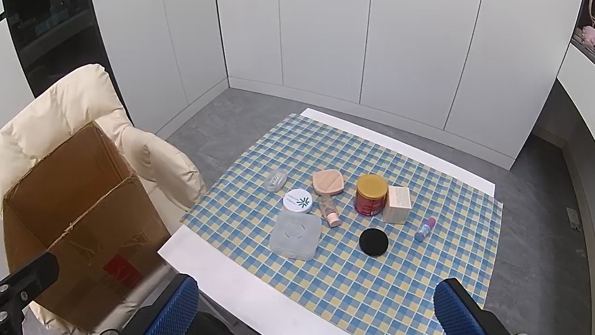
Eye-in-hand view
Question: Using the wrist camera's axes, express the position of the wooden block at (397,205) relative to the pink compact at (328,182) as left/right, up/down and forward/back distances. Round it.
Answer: 12 centimeters right / 4 centimeters down / 8 centimeters back

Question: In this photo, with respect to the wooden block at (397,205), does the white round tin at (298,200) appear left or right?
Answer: left

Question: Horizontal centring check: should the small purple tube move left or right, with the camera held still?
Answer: left

